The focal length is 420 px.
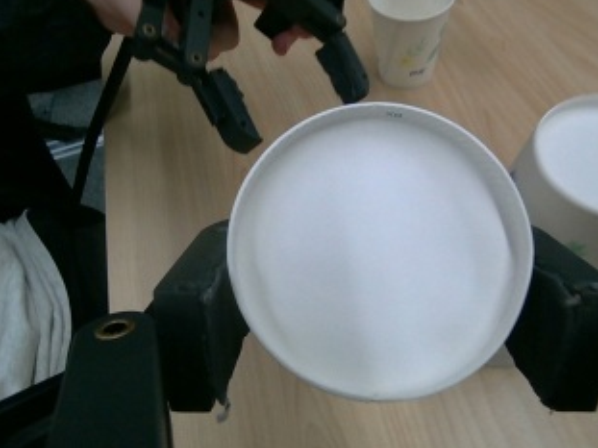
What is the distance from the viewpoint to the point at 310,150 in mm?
80

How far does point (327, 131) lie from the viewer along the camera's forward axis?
0.08 m

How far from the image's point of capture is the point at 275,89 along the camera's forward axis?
0.42m

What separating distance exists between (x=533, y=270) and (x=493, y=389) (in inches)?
8.70

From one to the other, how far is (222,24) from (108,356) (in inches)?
9.80

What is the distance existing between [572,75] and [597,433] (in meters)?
0.31

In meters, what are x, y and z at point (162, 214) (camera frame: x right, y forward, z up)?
(-0.115, 0.367, 0.008)

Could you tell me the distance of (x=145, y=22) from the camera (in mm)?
199

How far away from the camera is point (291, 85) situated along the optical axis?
0.42 meters

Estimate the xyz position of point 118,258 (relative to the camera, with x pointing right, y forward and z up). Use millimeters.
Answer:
(-146, 352, -28)

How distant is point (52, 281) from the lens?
13.65 inches

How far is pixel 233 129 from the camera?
0.21 metres

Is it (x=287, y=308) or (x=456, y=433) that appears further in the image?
(x=456, y=433)

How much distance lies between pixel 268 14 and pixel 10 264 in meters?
0.27

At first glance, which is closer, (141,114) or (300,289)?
(300,289)

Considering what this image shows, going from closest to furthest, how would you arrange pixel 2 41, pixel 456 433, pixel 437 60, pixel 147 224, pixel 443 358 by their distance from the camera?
1. pixel 443 358
2. pixel 456 433
3. pixel 2 41
4. pixel 147 224
5. pixel 437 60

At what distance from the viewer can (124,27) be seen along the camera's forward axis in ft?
0.83

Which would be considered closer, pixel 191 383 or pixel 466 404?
pixel 191 383

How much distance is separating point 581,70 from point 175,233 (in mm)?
400

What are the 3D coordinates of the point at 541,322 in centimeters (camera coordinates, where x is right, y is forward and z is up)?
(4.4, 7.3, -1.8)

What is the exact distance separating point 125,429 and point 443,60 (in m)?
0.43

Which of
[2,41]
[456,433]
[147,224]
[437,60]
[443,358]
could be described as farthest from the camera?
[437,60]

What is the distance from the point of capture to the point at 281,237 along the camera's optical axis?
0.257ft
